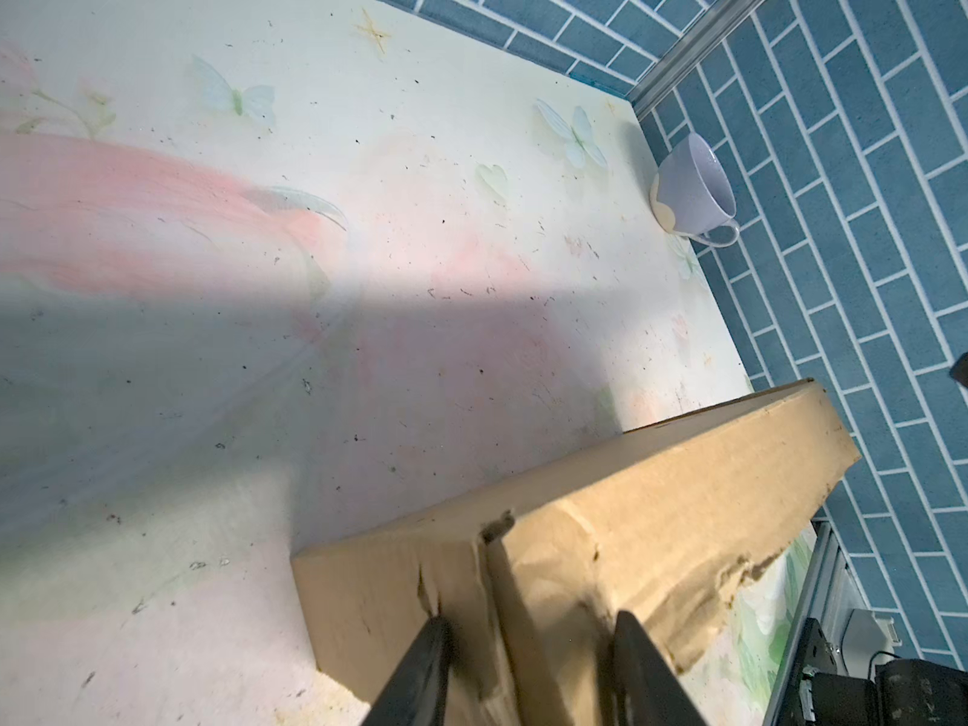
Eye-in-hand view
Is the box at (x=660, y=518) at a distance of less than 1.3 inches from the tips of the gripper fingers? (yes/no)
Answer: No
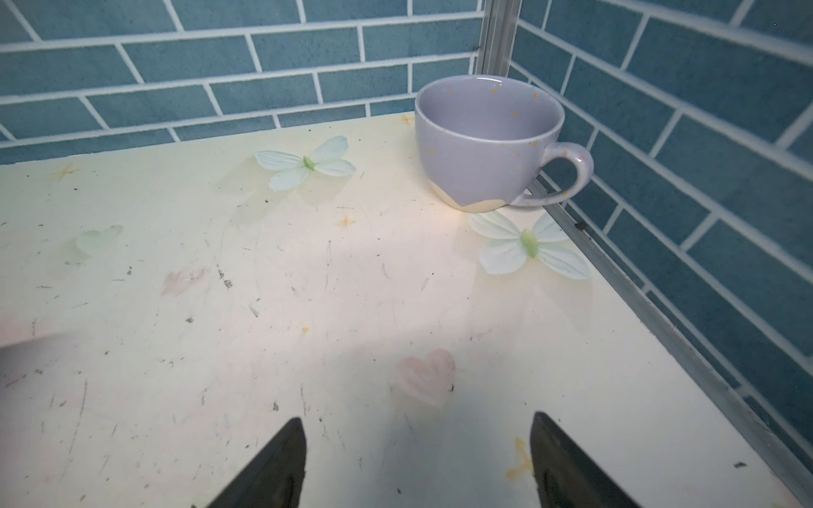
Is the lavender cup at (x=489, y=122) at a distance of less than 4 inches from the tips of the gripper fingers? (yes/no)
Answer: No
